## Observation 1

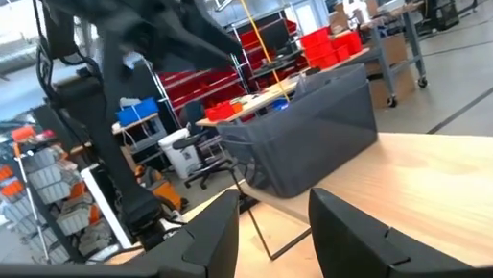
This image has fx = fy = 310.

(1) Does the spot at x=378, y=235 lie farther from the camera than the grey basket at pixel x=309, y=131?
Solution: no
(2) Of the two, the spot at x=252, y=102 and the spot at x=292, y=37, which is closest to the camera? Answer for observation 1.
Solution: spot at x=252, y=102
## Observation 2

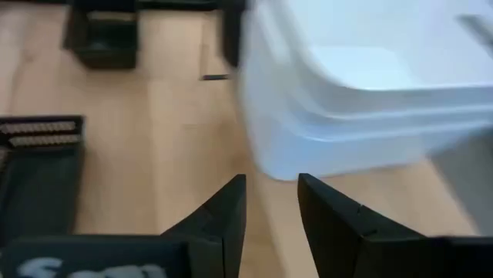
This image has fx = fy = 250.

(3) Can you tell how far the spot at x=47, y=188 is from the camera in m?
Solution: 0.31
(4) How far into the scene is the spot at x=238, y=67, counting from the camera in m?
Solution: 0.26
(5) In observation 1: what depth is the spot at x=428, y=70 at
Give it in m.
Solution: 4.03
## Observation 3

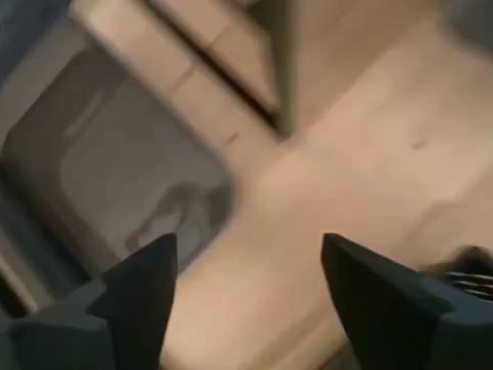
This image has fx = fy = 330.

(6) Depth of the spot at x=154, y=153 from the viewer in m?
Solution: 0.23
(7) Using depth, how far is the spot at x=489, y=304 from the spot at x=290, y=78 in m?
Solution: 0.19
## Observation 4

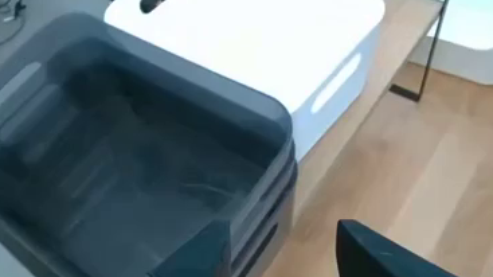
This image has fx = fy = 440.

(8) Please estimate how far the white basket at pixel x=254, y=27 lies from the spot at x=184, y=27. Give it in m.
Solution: 0.05
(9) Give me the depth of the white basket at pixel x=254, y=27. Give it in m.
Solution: 0.30
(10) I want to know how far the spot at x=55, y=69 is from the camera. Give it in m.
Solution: 0.30
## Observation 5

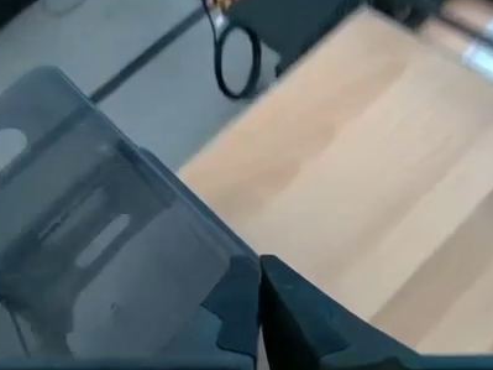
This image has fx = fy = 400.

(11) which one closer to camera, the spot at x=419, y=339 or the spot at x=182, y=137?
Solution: spot at x=419, y=339
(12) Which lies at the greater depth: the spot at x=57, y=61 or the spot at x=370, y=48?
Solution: spot at x=57, y=61
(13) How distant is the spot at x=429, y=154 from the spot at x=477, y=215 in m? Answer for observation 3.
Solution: 0.04
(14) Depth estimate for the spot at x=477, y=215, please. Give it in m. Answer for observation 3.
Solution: 0.21
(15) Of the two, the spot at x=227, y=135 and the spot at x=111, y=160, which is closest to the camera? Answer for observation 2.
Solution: spot at x=111, y=160
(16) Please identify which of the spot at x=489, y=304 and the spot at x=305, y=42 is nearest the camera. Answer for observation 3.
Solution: spot at x=489, y=304
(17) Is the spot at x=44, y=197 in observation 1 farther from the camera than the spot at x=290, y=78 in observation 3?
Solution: yes
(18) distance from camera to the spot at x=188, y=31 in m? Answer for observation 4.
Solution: 0.31
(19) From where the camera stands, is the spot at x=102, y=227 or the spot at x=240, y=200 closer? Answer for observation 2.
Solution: spot at x=240, y=200
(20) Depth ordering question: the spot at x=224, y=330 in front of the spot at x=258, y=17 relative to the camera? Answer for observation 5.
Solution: yes
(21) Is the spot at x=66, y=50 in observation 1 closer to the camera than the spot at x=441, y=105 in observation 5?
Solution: no
